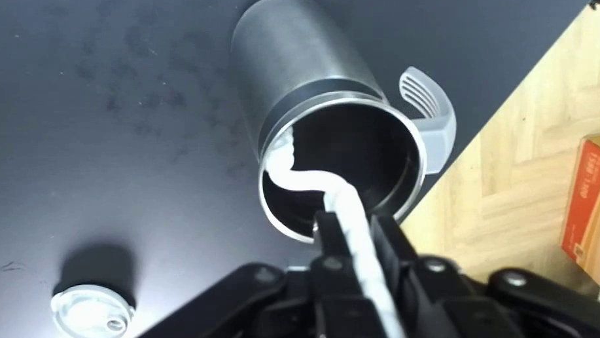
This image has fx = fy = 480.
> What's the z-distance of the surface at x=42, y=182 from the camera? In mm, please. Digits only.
460
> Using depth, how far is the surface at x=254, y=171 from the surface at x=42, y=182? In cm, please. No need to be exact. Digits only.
21
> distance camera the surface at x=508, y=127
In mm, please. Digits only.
1430
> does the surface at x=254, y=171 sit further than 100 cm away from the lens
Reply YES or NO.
NO
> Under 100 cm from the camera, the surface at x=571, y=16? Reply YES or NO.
YES
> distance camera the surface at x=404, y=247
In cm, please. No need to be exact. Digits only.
14
